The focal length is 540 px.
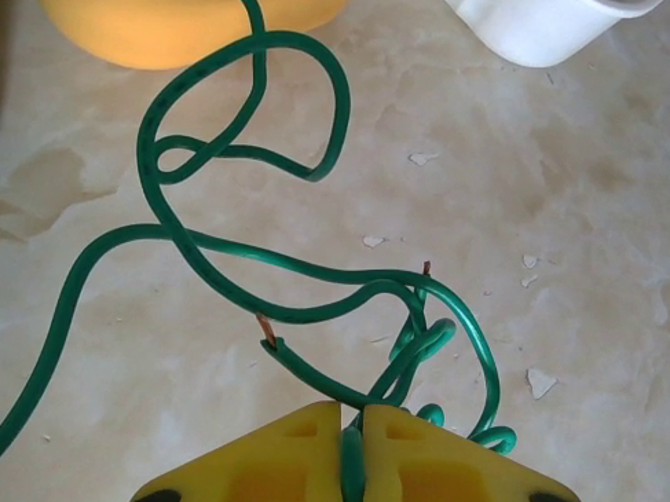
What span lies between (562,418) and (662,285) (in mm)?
105

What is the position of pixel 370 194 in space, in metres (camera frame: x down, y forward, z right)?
(-0.025, 0.241, 0.016)

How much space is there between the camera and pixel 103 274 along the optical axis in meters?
0.192

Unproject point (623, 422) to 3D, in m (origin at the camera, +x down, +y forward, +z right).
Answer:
(0.079, 0.246, 0.133)

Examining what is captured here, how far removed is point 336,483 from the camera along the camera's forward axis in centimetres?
6.7

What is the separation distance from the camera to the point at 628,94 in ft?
1.077

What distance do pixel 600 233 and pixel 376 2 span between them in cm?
17.0

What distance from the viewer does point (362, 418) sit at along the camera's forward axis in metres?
0.085

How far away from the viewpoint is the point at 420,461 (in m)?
0.073

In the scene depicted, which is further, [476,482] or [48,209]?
[48,209]

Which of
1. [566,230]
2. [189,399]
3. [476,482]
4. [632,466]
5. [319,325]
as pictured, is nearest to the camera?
[476,482]

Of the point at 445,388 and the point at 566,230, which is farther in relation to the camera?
the point at 566,230

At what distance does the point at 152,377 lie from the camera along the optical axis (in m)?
0.187

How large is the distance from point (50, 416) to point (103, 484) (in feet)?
0.090

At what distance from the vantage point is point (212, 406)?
0.190 m

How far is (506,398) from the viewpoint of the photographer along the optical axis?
230 millimetres

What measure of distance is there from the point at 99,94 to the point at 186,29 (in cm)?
4.7

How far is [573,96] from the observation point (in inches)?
12.19

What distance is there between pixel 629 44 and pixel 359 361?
0.952 ft

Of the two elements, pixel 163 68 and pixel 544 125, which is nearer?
pixel 163 68

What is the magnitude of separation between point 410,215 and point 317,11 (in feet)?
0.323

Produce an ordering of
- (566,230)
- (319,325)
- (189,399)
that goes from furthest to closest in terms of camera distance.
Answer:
(566,230)
(319,325)
(189,399)

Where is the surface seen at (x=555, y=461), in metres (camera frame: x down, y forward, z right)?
(0.089, 0.228, 0.093)
